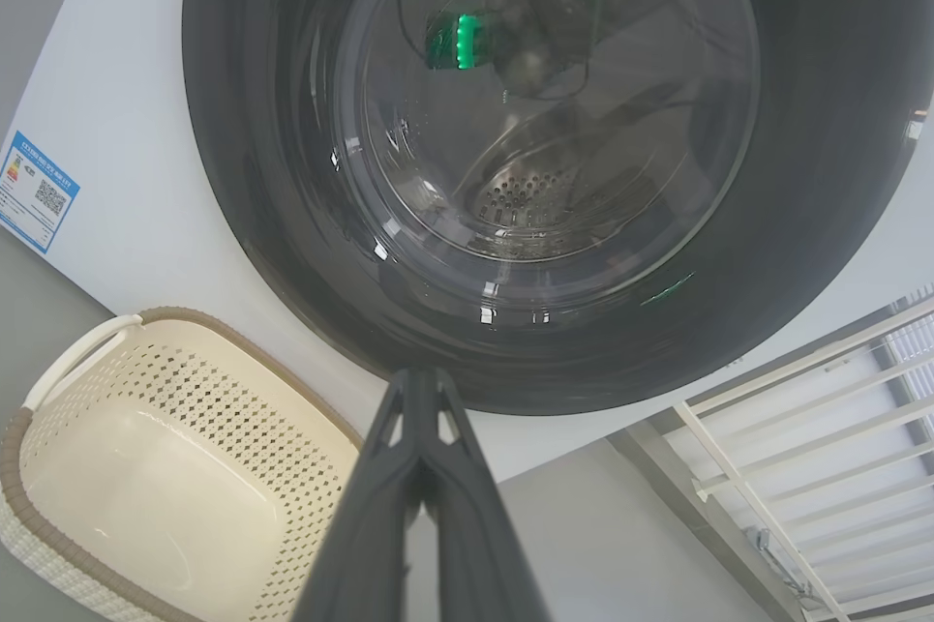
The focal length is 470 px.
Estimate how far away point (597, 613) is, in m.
0.957
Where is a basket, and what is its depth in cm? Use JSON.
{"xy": [178, 455], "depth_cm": 50.7}
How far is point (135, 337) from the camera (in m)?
0.411
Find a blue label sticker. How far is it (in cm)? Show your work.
Position in the image: (36, 192)
Edge pixels: (1, 168), (62, 220)
Span in pixels = √((62 − 1)² + (220 − 168)²) = 80 px
Actual span ≈ 7.0 cm
Distance from the camera = focal length × actual span / span in pixels = 470 × 7.0 / 80 = 41.1 cm
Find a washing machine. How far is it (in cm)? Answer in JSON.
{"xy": [561, 177], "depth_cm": 37.7}
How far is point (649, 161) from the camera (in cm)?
35.4
